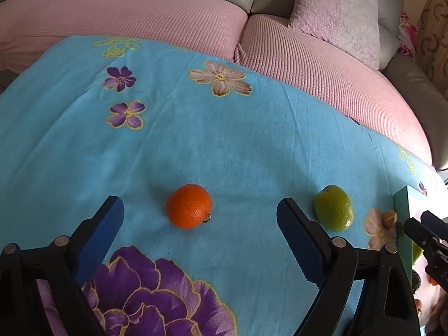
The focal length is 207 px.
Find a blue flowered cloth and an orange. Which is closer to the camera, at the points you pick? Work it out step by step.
Blue flowered cloth: pixel (195, 131), depth ≈ 21.4 cm
Orange: pixel (189, 206), depth ≈ 14.2 cm
Compare the depths: 14.2 < 21.4
Answer: orange
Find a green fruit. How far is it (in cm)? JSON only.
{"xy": [333, 207], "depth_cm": 16.0}
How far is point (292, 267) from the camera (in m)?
0.143
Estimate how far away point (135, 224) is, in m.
0.147
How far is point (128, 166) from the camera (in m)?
0.175
